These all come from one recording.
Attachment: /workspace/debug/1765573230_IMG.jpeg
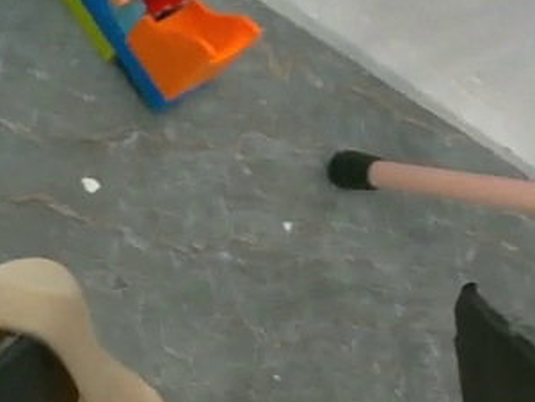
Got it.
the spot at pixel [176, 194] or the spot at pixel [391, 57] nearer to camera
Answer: Going with the spot at pixel [176, 194].
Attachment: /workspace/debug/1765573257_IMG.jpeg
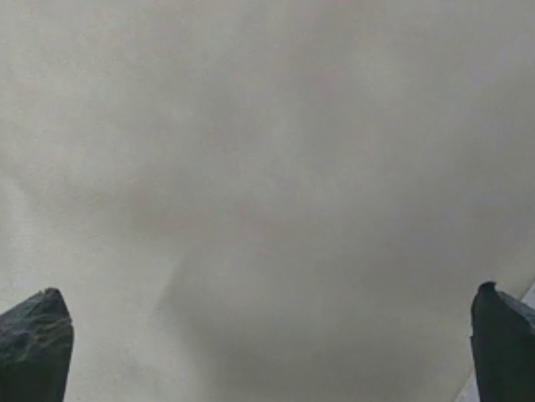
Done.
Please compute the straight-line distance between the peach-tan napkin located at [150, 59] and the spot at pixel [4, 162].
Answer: ~4.7 cm
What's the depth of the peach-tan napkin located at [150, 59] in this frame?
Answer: Its depth is about 18.8 cm.
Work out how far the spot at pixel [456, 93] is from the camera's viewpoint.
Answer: 17.1 cm from the camera.
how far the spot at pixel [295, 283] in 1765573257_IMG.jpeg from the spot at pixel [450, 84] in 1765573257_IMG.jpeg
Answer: My estimate is 5.7 cm.
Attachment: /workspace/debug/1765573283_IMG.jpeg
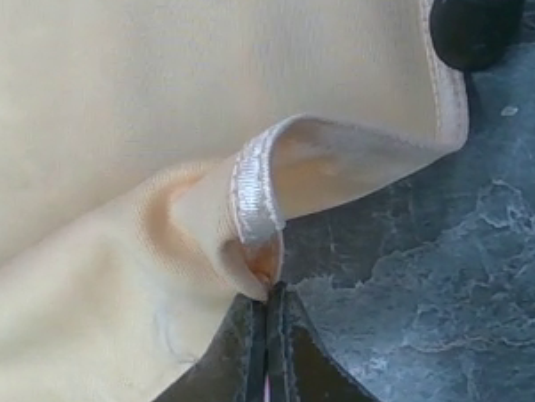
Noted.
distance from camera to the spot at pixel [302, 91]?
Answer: Its depth is about 20.1 cm.
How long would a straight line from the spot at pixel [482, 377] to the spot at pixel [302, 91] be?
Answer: Roughly 8.4 cm in a straight line.
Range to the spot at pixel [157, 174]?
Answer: It's about 21.7 cm away.
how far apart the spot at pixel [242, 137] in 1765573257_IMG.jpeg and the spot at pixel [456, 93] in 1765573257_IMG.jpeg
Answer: It's about 5.0 cm.
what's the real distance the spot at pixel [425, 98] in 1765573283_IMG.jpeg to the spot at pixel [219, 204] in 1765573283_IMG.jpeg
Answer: I get 6.2 cm.
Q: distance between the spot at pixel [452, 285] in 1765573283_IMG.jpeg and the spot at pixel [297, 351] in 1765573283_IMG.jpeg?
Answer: Close to 8.6 cm.
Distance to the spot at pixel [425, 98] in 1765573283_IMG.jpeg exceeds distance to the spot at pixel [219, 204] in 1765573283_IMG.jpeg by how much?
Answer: That's about 3.0 cm.
